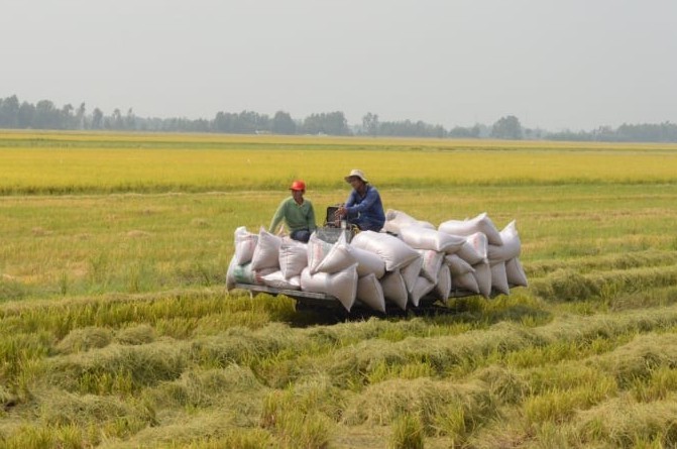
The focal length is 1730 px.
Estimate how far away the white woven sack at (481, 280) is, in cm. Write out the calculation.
Opposite edges: (482, 262), (487, 298)
Physical span ~ 36.1 cm
Span in the image = sqrt((487 - 482)**2 + (298 - 262)**2) = 36 px
Distance from the camera = focal length * physical span / span in the image = 1730 * 36.1 / 36 = 1734.8 cm
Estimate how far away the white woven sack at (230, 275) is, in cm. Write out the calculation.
Opposite edges: (231, 256), (231, 289)
Physical span ~ 32.3 cm
Span in the image = 289 - 256 = 33 px
Distance from the camera = focal length * physical span / span in the image = 1730 * 32.3 / 33 = 1693.3 cm
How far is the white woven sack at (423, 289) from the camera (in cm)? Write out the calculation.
Opposite edges: (432, 283), (413, 305)
Physical span ~ 28.1 cm
Span in the image = sqrt((432 - 413)**2 + (305 - 283)**2) = 29 px
Distance from the camera = focal length * physical span / span in the image = 1730 * 28.1 / 29 = 1676.3 cm
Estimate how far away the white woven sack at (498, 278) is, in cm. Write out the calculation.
Opposite edges: (499, 262), (504, 294)
Physical span ~ 33.3 cm
Span in the image = sqrt((504 - 499)**2 + (294 - 262)**2) = 32 px
Distance from the camera = focal length * physical span / span in the image = 1730 * 33.3 / 32 = 1800.3 cm
